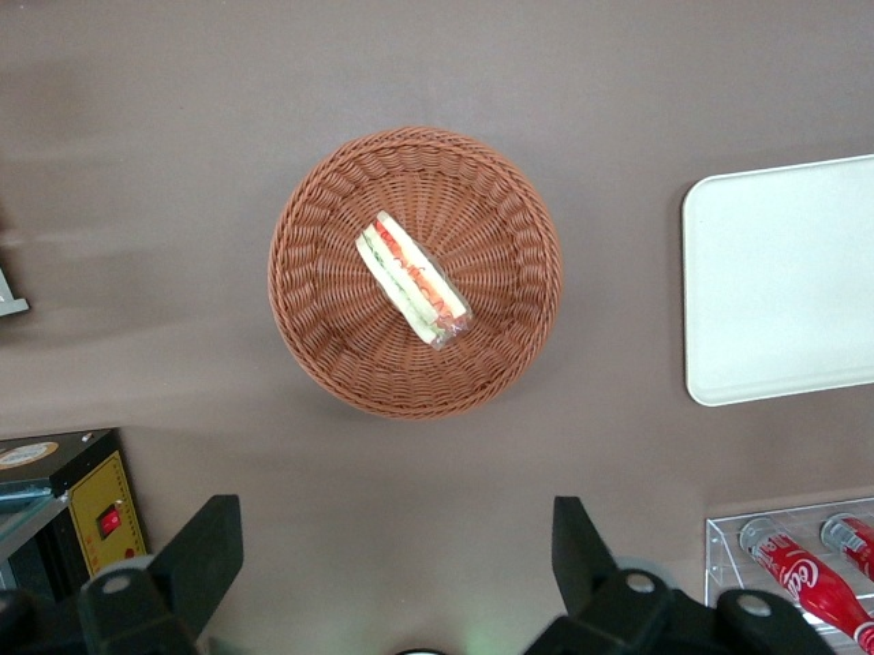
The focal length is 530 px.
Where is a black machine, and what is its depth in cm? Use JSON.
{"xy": [70, 505], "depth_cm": 50.8}
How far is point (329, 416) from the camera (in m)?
0.61
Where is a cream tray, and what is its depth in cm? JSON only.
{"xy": [787, 279], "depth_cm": 59.9}
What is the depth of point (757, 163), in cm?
56.8
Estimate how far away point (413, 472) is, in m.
0.64
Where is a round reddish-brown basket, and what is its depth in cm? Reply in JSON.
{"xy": [316, 329], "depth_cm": 56.2}
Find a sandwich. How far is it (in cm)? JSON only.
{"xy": [411, 279], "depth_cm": 48.8}
